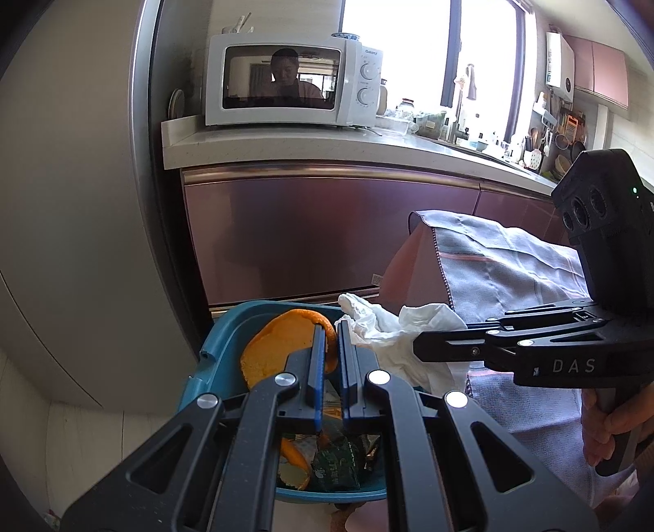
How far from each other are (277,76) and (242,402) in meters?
0.64

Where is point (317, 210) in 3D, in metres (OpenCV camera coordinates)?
(-0.023, -0.105, 0.488)

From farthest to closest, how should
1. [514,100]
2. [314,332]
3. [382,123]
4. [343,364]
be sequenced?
[514,100] → [382,123] → [314,332] → [343,364]

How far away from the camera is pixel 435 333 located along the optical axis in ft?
0.43

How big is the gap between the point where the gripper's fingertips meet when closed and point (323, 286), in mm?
485

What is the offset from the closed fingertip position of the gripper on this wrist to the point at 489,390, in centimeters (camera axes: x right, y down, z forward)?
(11.2, 5.3, 0.2)

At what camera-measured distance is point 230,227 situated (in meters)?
0.45

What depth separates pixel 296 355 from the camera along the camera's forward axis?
0.10 m

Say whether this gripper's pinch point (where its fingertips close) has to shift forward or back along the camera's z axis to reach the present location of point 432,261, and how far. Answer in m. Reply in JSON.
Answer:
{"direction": "forward", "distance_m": 0.147}

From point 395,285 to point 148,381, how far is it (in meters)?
0.67

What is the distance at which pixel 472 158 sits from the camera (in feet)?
1.89

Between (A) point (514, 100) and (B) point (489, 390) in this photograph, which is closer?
(B) point (489, 390)

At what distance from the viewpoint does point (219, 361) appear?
20.6 centimetres

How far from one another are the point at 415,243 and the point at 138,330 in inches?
21.81

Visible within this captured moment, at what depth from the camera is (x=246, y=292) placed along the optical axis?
0.56m

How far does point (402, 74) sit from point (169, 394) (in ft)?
5.23

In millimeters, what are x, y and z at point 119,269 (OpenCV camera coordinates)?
(-363, 9, 322)

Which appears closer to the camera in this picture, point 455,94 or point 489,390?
point 489,390

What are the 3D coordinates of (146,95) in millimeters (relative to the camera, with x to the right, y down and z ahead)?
(-282, -259, 242)

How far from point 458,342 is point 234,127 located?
2.069ft

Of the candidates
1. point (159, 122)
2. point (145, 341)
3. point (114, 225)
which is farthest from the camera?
point (145, 341)

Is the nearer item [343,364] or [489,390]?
[343,364]

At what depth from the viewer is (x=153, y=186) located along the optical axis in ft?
1.10

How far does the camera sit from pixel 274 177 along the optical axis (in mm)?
422

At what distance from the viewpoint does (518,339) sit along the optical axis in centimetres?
8.8

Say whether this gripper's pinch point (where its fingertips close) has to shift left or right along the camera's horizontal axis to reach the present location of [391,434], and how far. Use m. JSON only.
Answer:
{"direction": "right", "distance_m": 0.017}

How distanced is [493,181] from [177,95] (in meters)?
0.83
